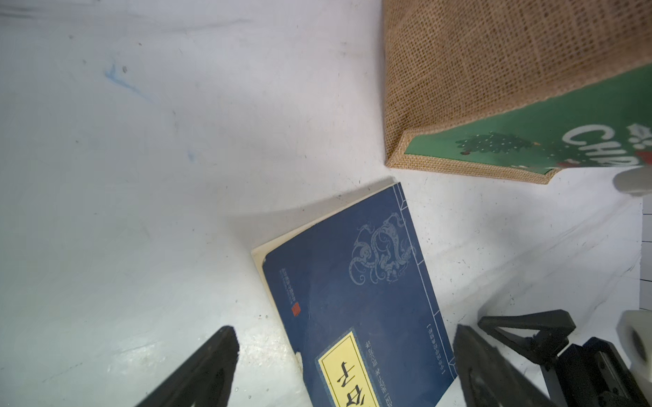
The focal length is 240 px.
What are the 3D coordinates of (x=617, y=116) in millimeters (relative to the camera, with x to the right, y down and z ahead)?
(141, -40, 104)

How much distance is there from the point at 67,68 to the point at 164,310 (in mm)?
127

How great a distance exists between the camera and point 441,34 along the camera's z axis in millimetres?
148

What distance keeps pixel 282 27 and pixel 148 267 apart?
16.9cm

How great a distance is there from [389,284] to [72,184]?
0.202 meters

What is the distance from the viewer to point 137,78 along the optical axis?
0.138 m

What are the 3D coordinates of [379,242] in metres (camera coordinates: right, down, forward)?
(0.044, 0.029, 0.186)

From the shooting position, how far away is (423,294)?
20.2 cm

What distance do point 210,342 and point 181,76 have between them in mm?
139

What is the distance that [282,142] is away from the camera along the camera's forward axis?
0.168 metres

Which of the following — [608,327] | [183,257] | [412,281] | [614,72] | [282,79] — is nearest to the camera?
[614,72]

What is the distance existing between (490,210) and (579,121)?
0.165 metres

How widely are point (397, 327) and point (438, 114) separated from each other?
15.5 cm

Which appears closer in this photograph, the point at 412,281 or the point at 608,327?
the point at 412,281

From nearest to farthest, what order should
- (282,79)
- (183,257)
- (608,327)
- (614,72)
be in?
(614,72) → (183,257) → (282,79) → (608,327)

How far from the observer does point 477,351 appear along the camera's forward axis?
2.96 inches

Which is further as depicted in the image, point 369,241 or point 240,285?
point 369,241

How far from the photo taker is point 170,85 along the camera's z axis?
0.143m

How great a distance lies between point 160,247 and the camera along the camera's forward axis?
141 millimetres

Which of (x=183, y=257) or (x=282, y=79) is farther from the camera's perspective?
(x=282, y=79)

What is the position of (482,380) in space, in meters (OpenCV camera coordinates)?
(0.050, 0.053, 0.072)

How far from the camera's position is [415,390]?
194 mm

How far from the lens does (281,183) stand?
16.8 cm
